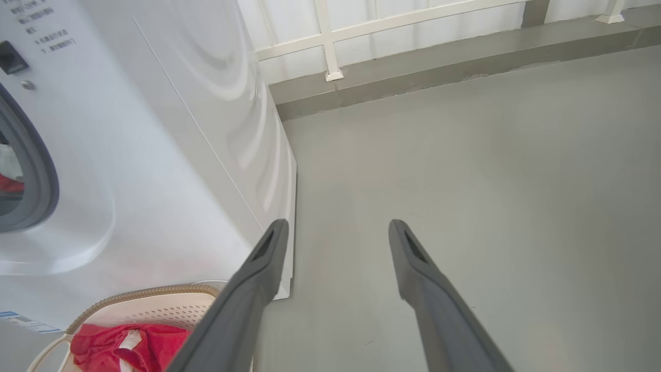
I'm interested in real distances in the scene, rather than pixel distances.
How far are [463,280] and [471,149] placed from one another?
1.404 feet

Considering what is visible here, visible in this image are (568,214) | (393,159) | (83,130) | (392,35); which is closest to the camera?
(83,130)

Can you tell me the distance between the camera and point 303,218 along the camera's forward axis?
0.671m

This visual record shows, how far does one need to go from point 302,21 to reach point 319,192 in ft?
2.654

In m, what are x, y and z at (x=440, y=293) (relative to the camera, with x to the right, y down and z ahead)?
(0.033, 0.025, 0.074)

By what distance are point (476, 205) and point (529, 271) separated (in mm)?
179

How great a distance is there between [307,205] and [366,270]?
26.1 centimetres

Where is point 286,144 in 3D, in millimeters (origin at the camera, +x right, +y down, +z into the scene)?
(-125, -183, 741)

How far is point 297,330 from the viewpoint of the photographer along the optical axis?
0.474 m

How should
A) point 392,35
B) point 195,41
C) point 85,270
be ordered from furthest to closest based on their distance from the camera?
1. point 392,35
2. point 85,270
3. point 195,41

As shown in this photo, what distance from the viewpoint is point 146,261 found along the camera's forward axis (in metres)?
0.370

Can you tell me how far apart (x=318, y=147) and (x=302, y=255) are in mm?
453

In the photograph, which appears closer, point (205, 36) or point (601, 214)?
point (205, 36)

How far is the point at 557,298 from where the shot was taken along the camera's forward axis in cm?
41.7

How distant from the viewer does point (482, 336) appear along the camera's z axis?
0.061 meters

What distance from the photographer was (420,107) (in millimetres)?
949

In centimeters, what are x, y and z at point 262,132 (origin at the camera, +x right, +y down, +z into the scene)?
(-14.0, -15.5, 52.5)

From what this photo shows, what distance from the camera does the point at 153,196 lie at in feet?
0.936

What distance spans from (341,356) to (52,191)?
0.468 m

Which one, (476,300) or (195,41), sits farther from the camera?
(476,300)

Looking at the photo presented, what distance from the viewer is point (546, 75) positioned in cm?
93.0

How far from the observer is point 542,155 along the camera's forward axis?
0.651m

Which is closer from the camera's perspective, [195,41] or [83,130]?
[83,130]
